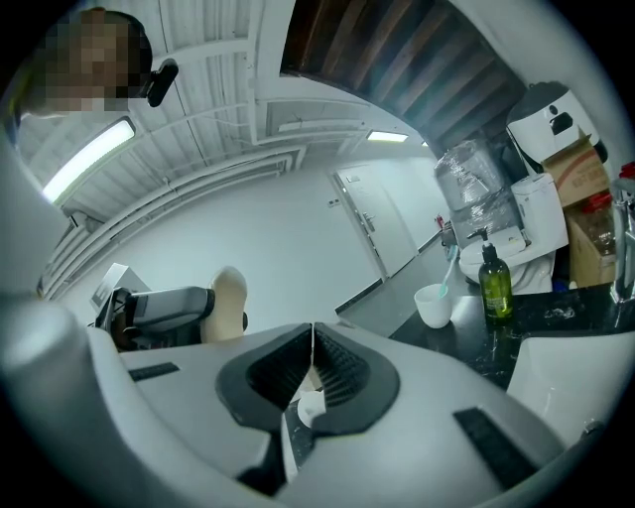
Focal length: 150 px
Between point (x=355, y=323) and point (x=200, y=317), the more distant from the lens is point (x=355, y=323).
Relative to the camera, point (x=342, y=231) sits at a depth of 2.24 metres.
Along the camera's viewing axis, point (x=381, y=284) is 2.24 metres out.
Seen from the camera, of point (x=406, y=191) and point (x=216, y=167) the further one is point (x=406, y=191).
